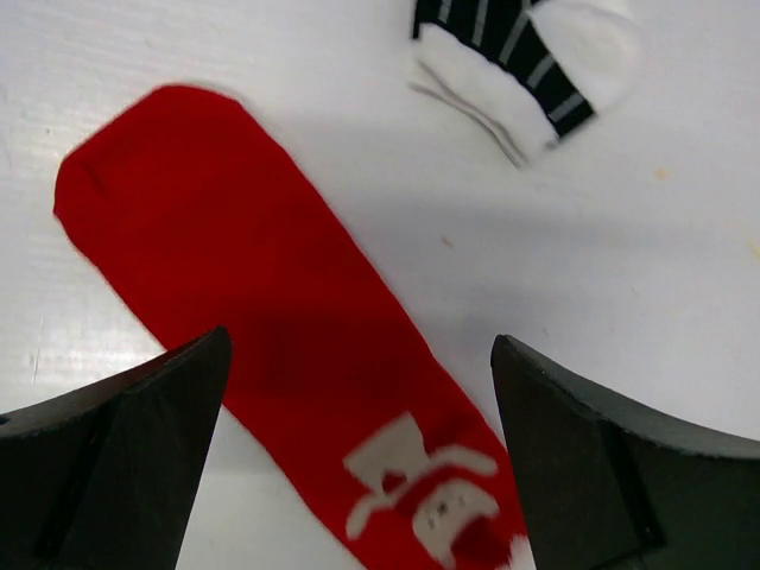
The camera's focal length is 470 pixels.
(1) What's the fingertip-to-target distance if the target is the sock near (202, 222)? Give it in cm. Answer in JSON.
Solution: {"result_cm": 8.1}
